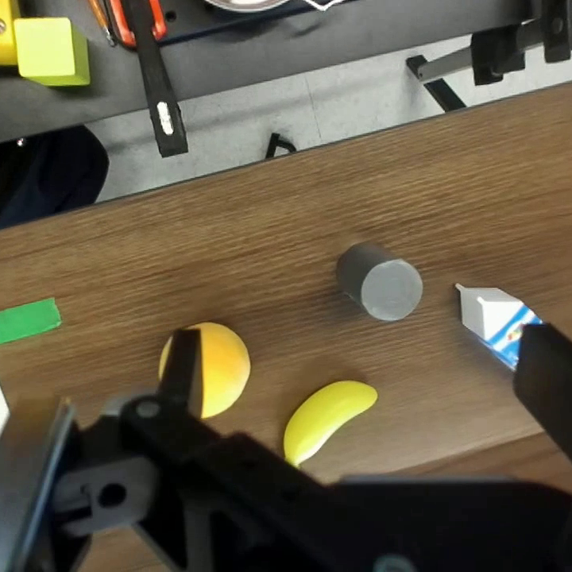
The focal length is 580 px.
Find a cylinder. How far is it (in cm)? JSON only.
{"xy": [382, 282], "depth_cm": 39.7}
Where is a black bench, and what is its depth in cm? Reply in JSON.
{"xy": [267, 56], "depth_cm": 39.7}
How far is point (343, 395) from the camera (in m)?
0.462
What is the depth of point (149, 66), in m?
0.371
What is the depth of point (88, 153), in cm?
88.9
